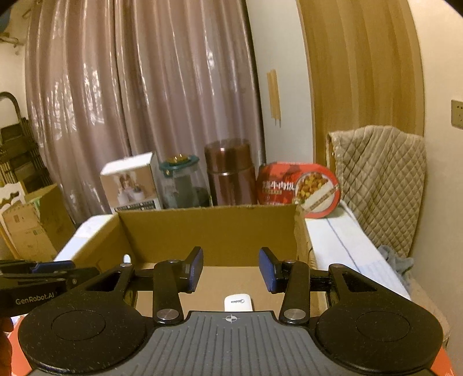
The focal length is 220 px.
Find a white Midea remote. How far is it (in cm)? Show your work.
Location: (237, 302)
Edges: (223, 303), (252, 302)
Size in pixels = √((252 − 223)² + (303 − 302)²) = 29 px
True size ≈ 4.3 cm
Depth = focal length × true size / size in pixels = 220 × 4.3 / 29 = 32.6 cm
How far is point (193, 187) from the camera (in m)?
0.516
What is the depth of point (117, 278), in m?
0.079
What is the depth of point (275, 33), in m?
0.639
